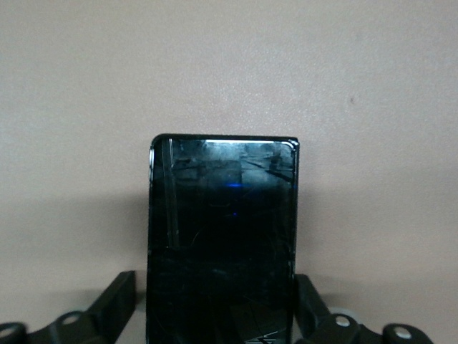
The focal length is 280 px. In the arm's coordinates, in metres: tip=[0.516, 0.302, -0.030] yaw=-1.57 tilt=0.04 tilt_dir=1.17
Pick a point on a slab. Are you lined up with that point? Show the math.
Slab: at (222, 214)
Where the gripper would land: (213, 280)
Gap right in the picture ≈ 0.009 m
Gap up in the picture ≈ 0.047 m
Picture right, in the arm's axes = (cos(yaw), sin(yaw)) = (cos(-1.57), sin(-1.57)) = (0.001, -1.000)
Picture up, in the arm's axes = (-sin(yaw), cos(yaw)) = (1.000, 0.001)
Move = gap right × picture right + gap up × picture up = 0.009 × (0.001, -1.000) + 0.047 × (1.000, 0.001) = (0.047, -0.009) m
Target = tip + move = (0.516, 0.302) + (0.047, -0.009) = (0.563, 0.293) m
Length of the move = √(0.047² + (-0.009)²) = 0.048 m
Lined up (within 0.02 m)? 0.048 ≥ 0.02, so no
